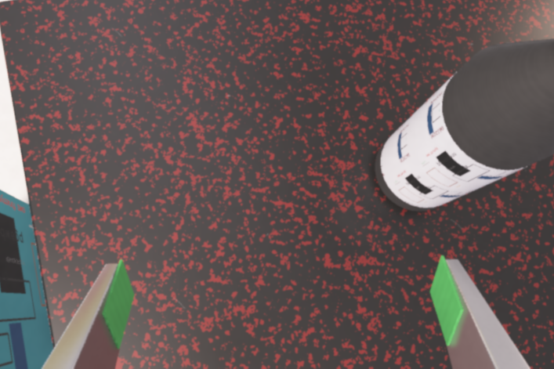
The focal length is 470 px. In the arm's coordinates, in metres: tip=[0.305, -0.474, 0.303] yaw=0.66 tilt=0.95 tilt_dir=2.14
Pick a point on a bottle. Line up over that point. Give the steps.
Bottle: at (494, 116)
Spot straight below the gripper: (240, 294)
Offset right in the image ≈ 0.123 m
Offset up in the image ≈ 0.085 m
Image right, in the arm's axes = (cos(yaw), sin(yaw)) = (cos(0.66), sin(0.66)) = (0.790, 0.613)
Image up, in the arm's axes = (-sin(yaw), cos(yaw)) = (-0.613, 0.790)
Move = offset right × image right + offset up × image up = 0.123 × (0.790, 0.613) + 0.085 × (-0.613, 0.790) = (0.045, 0.143) m
Target = tip + move = (0.305, -0.474) + (0.045, 0.143) = (0.350, -0.331) m
Distance to move = √(0.045² + 0.143²) = 0.150 m
Already lined up (within 0.02 m)? 0.150 ≥ 0.02, so no
